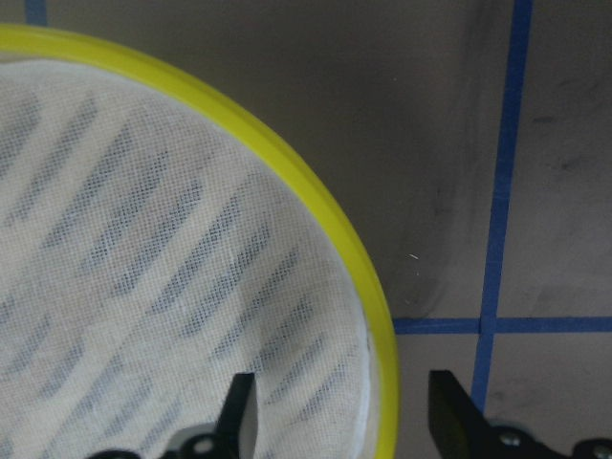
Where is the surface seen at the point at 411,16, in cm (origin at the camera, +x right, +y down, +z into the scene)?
(5.0, -10.5, 22.1)

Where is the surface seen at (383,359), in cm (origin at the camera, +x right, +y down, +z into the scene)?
(2.3, 4.2, 13.9)

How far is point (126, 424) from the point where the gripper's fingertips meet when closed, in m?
0.081

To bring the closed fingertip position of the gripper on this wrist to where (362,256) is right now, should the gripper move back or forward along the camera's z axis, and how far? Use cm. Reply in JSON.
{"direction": "back", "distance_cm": 2.1}

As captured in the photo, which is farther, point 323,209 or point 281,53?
point 281,53

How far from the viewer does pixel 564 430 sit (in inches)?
11.08

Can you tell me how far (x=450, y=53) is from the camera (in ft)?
0.743

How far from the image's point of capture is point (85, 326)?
0.156 meters

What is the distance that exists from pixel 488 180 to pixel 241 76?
0.143m

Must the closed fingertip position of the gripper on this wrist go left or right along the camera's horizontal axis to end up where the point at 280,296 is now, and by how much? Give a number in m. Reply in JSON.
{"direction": "left", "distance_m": 0.022}

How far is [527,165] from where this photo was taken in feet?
0.795

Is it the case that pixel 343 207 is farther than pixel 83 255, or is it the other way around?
pixel 343 207

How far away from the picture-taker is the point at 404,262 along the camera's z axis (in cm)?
24.9

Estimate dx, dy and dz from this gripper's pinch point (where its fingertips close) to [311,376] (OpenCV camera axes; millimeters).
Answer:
(-11, -4, 4)

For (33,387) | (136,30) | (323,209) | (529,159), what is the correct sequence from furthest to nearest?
(529,159)
(136,30)
(33,387)
(323,209)

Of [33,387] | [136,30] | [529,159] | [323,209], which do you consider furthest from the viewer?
[529,159]

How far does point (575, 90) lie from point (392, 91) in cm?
9.9

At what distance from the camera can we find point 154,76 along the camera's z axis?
0.423ft

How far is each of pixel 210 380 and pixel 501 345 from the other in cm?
18.3

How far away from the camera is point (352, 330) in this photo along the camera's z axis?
0.159 meters

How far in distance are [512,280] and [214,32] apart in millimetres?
211

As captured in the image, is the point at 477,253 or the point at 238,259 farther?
the point at 477,253

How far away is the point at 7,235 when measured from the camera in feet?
0.482

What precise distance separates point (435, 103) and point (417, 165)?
0.109 feet

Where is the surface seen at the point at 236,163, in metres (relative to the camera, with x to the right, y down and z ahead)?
(-0.025, -0.021, 0.146)

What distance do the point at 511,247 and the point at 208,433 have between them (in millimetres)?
202

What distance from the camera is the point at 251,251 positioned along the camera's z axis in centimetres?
15.5
